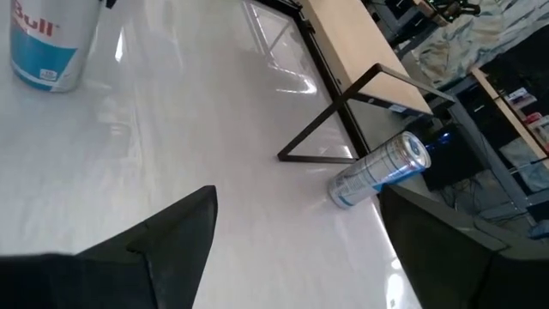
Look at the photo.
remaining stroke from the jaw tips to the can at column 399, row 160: 21.3 cm
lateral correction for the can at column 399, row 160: Right
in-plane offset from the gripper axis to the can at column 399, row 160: 13.8 cm to the right, 6.8 cm down
